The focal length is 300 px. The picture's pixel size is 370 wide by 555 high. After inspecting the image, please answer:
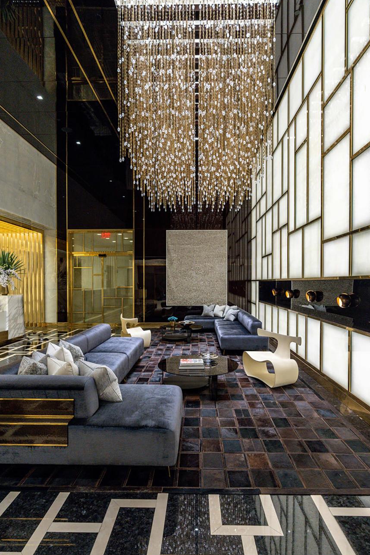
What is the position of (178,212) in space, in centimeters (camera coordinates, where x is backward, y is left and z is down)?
(-873, 18, -194)

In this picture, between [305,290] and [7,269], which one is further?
[7,269]

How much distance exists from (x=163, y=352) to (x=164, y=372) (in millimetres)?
1659

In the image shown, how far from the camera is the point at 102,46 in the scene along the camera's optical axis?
17.2 feet

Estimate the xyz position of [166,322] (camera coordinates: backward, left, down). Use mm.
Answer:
(-8858, 544, 1303)

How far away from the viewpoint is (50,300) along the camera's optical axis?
29.3 ft

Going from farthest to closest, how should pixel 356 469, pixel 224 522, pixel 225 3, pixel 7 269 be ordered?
pixel 7 269
pixel 225 3
pixel 356 469
pixel 224 522

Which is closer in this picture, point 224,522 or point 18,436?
point 224,522

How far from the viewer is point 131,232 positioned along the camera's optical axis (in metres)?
8.86

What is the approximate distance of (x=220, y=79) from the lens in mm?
4310

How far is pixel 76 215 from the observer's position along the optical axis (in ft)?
29.1

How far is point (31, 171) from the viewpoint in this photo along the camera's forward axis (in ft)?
25.3

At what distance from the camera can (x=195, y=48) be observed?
5.54 metres

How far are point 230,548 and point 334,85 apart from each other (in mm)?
4118

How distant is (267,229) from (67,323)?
636cm

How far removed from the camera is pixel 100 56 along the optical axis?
549cm

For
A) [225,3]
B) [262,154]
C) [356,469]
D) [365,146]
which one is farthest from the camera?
[262,154]

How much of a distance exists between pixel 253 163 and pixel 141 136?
2131mm

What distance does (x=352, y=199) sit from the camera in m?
2.90

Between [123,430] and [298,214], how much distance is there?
12.4 feet

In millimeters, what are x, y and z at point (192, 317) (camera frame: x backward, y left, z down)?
(-8044, -210, 1072)

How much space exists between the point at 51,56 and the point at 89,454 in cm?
728
